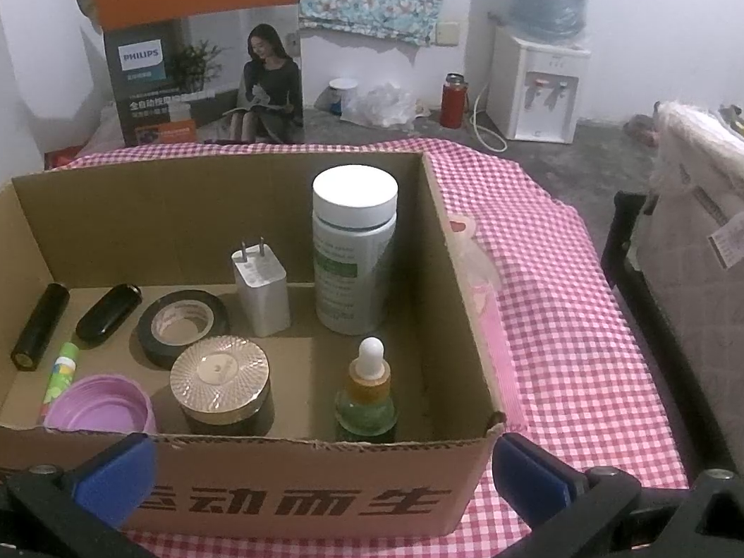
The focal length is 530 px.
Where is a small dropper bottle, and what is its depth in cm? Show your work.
Pixel: (363, 405)
Endpoints: (340, 390), (389, 390)
Span in the image = 389 − 340 = 49 px
True span ≈ 2.3 cm
Depth = focal length × true span / span in the image = 530 × 2.3 / 49 = 24.9 cm
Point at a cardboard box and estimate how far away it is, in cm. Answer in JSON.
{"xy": [163, 224], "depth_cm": 37.3}
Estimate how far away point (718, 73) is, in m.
1.550
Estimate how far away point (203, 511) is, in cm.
23.1
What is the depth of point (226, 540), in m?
0.260
